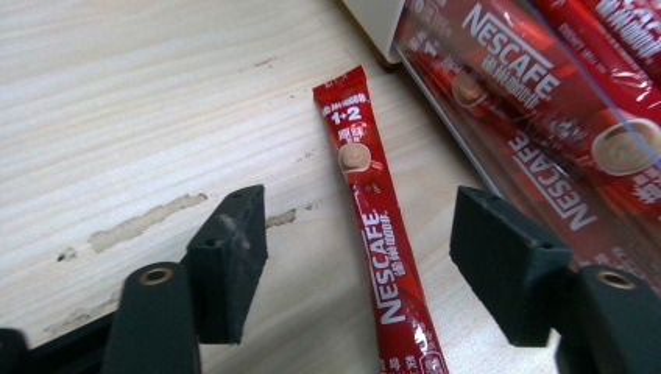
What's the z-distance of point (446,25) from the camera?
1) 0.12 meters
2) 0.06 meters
1

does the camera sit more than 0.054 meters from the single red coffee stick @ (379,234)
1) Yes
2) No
1

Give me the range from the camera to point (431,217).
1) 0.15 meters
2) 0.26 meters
1

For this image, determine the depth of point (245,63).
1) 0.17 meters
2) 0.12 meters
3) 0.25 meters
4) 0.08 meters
1

